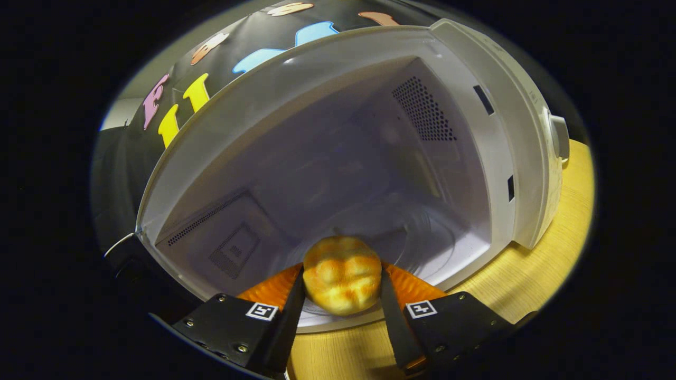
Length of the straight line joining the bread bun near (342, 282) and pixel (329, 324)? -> Taking depth into account, the bread bun near (342, 282) and pixel (329, 324) are 75 mm apart.
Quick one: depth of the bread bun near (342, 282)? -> The distance from the camera to the bread bun near (342, 282) is 105 mm.
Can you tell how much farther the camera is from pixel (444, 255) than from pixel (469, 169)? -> Pixel (444, 255) sits deeper in the scene than pixel (469, 169), by 33 mm.
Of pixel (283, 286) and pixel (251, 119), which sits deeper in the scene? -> Of pixel (283, 286) and pixel (251, 119), the one farther from the camera is pixel (283, 286).
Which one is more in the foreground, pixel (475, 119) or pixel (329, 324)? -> Between pixel (475, 119) and pixel (329, 324), the one that comes first in depth is pixel (475, 119).
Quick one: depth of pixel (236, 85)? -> By my estimate, pixel (236, 85) is 57 mm from the camera.
